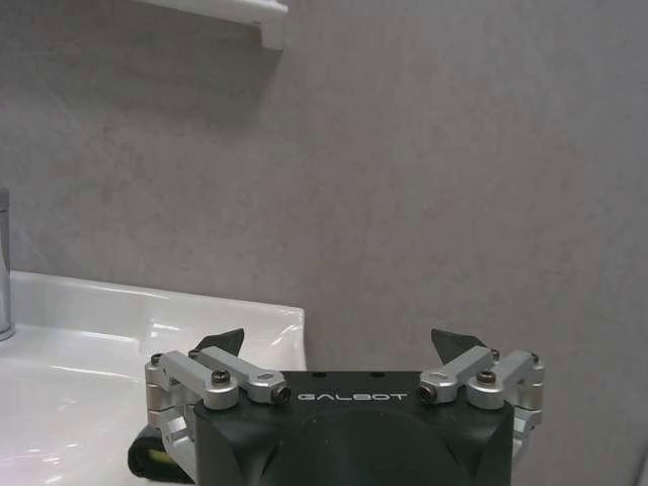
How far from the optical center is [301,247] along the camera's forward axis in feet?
1.981

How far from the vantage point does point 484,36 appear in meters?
0.582

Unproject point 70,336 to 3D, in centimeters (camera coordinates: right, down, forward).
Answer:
(-34.6, 12.6, 54.0)

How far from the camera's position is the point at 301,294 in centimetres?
61.6

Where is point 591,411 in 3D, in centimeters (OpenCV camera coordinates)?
(49.6, 30.3, 71.1)

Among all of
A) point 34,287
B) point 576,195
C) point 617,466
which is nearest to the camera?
point 34,287

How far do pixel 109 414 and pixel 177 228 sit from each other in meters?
0.257

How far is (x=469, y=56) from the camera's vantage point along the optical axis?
0.584 metres

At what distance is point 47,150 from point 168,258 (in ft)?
0.721

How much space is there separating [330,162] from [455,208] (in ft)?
0.689

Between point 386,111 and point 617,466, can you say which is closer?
point 386,111

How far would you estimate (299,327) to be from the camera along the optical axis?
1.882 feet

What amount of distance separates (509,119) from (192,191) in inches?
19.46

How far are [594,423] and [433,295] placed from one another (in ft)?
1.345

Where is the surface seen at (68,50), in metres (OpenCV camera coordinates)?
(-0.337, -0.263, 0.522)

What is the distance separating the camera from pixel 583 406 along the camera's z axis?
0.708 metres

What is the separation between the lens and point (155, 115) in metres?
0.548

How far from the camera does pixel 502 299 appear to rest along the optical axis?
0.656m

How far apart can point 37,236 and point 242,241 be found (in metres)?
0.289

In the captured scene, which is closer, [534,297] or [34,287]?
[34,287]

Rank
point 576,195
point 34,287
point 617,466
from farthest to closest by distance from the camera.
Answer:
point 617,466 > point 576,195 > point 34,287

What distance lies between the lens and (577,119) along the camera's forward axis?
61.9cm
